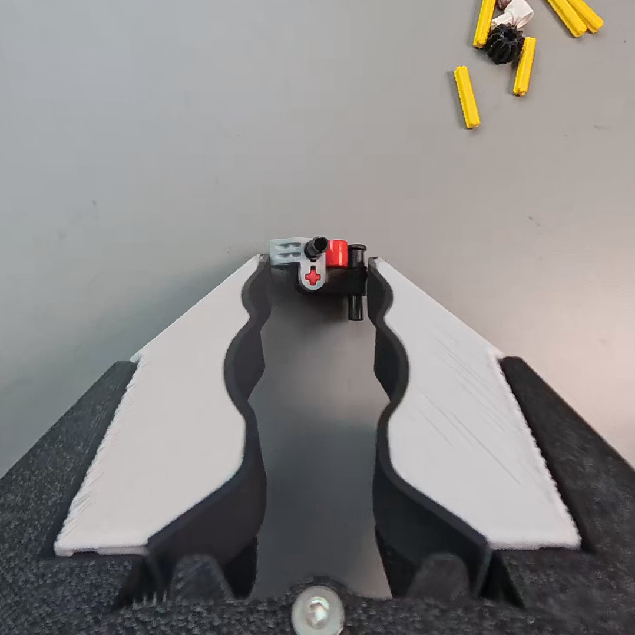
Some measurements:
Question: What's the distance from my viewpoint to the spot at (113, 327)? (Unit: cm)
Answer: about 14.8 cm

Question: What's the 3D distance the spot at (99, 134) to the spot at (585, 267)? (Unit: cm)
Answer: about 17.3 cm

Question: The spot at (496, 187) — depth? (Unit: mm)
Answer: about 169 mm

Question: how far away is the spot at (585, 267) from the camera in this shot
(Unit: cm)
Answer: about 16.7 cm

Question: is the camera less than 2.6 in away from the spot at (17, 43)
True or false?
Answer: false

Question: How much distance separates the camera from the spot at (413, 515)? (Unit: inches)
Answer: about 2.8 in

